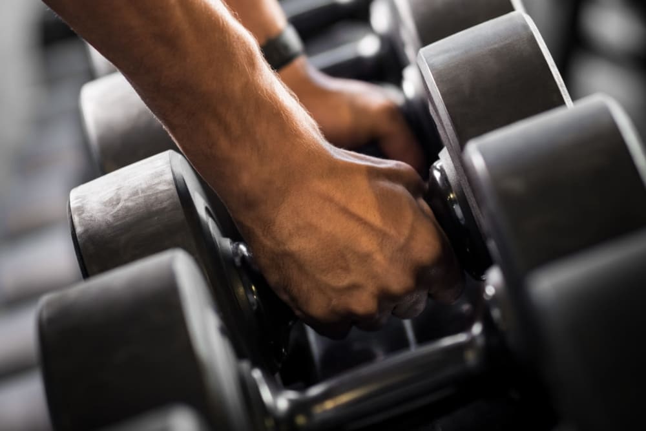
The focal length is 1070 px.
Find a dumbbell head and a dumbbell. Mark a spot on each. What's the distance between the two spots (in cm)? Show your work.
Dumbbell head: at (478, 107), depth ~ 59.7 cm
Dumbbell: at (220, 257), depth ~ 63.0 cm
Gap in the image plane ~ 17.0 cm
Depth gap = 63.0 - 59.7 = 3.3 cm
Straight-line distance = sqrt(gap in the image plane**2 + depth gap**2) = sqrt(17.0**2 + 3.3**2) = 17.3 cm
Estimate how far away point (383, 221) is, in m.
0.641
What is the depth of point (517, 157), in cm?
52.2
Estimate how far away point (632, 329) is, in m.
0.473
